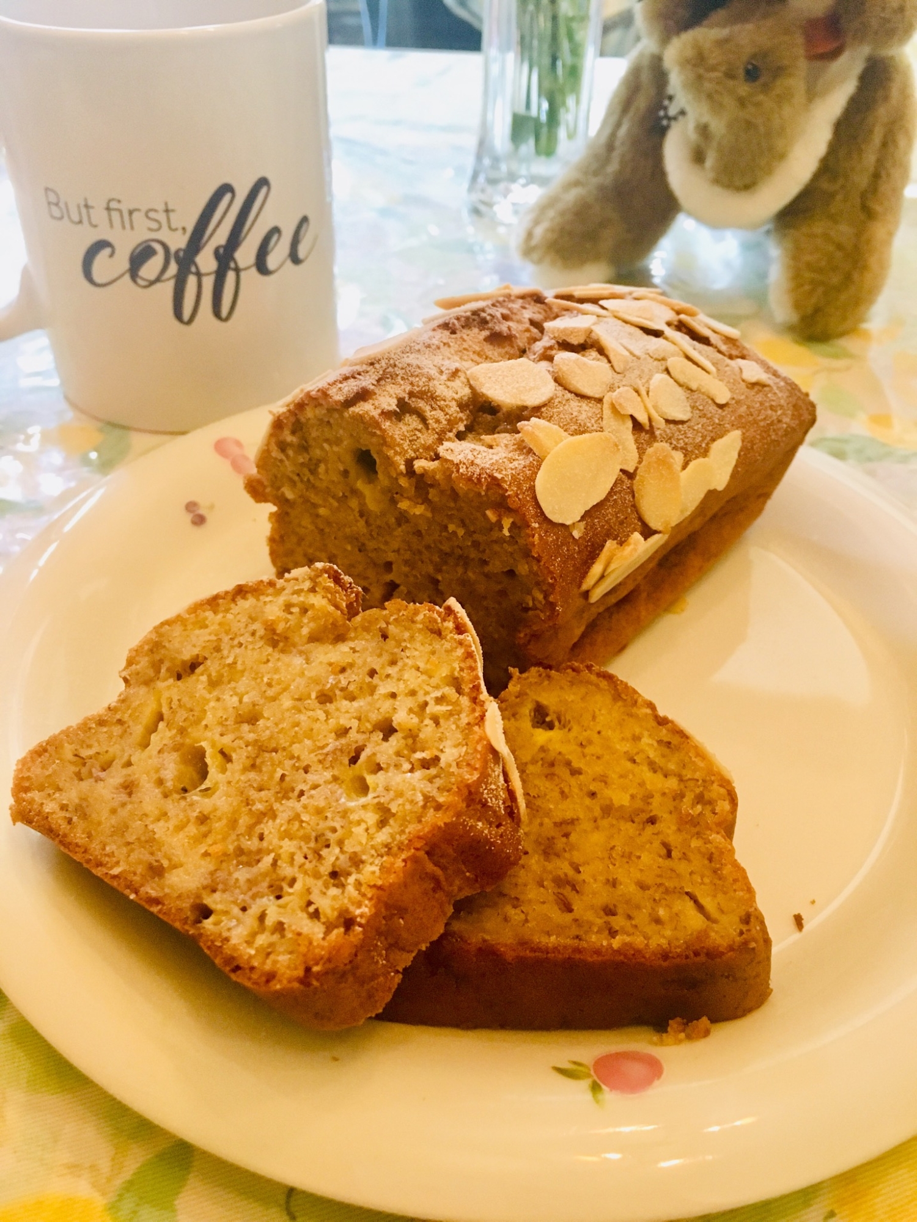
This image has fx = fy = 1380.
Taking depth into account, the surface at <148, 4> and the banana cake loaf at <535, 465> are 0.18 m apart.
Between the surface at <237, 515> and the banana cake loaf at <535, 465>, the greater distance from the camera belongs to the surface at <237, 515>.
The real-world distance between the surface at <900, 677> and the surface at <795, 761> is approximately 0.04 m.
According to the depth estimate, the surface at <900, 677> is 0.33 m from the camera.
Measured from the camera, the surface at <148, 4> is 0.37 m away.
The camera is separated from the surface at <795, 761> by 0.31 m.
